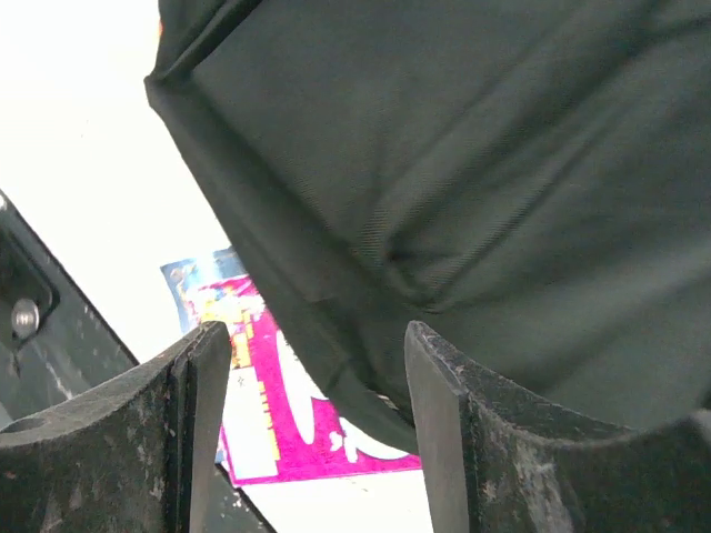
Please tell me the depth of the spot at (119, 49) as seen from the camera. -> approximately 15.2 in
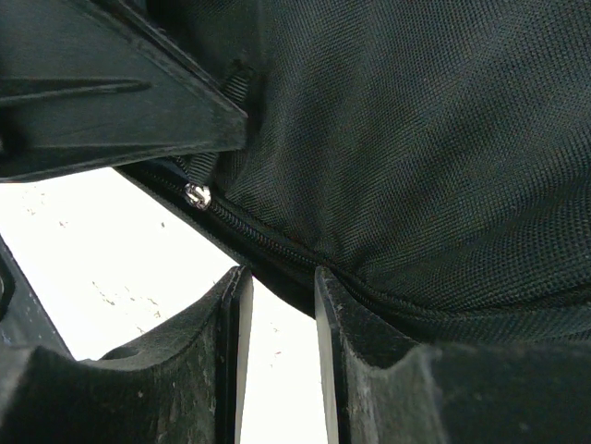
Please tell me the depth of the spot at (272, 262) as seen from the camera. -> approximately 6.0 in
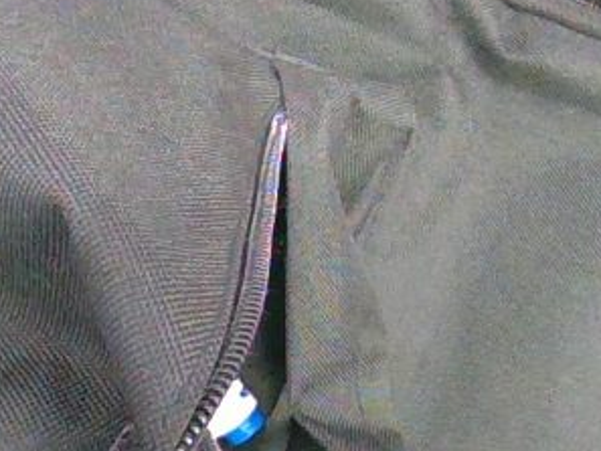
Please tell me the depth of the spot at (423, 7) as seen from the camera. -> approximately 10.2 in
